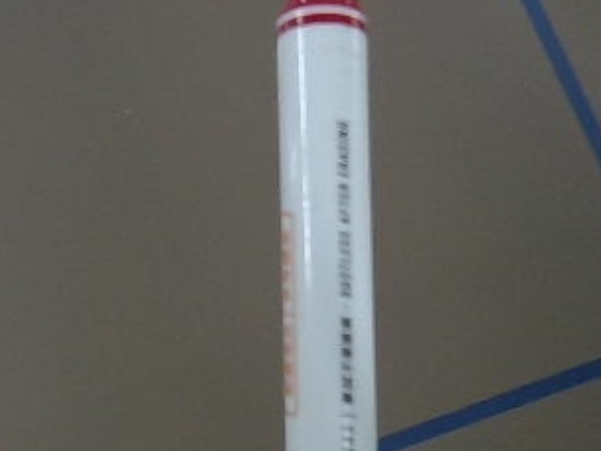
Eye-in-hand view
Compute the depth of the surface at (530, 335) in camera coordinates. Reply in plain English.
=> Approximately 48.8 centimeters.
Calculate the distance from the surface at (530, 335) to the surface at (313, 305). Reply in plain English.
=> About 36.6 centimeters.
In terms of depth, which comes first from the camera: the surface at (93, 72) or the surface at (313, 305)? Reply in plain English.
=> the surface at (313, 305)
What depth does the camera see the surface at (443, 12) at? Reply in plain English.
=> It's 53.3 centimeters away.
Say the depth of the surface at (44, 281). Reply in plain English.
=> 51.2 centimeters from the camera.
